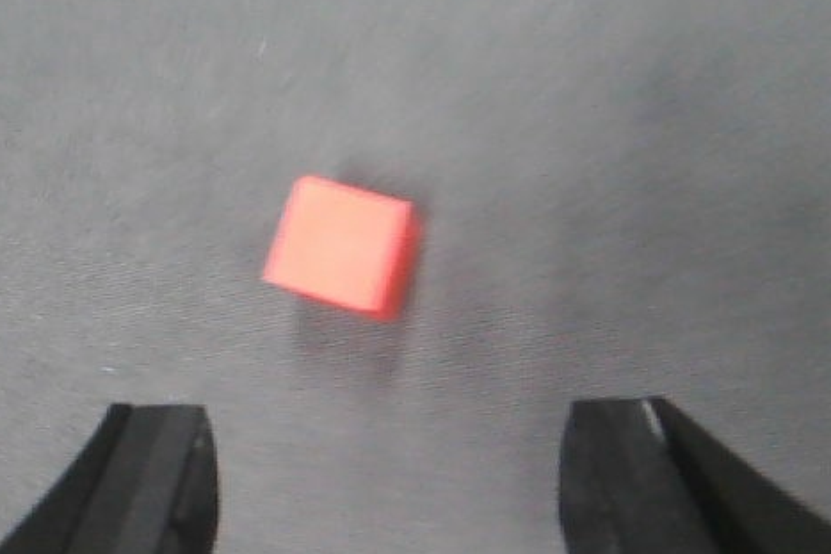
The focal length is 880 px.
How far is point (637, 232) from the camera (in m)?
0.28
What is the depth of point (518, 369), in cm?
28.1
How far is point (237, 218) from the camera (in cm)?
30.8
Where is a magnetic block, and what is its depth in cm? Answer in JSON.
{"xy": [344, 248], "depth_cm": 26.3}
